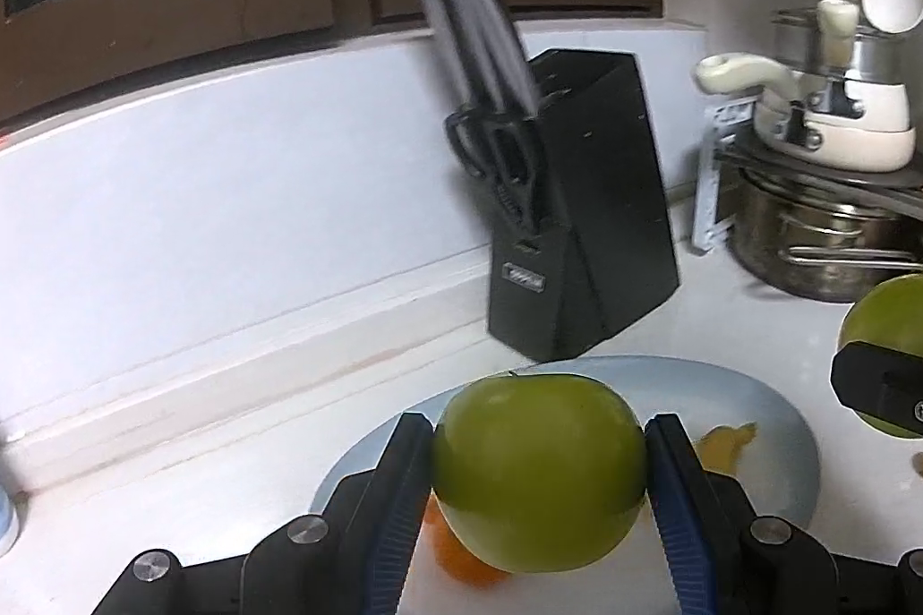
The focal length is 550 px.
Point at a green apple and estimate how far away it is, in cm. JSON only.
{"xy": [536, 468], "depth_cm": 9.7}
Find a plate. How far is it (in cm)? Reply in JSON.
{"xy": [611, 613], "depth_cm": 23.8}
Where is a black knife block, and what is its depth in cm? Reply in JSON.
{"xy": [596, 266], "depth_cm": 41.2}
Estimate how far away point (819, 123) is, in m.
0.444
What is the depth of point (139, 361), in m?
0.331
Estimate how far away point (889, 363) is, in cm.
12.1
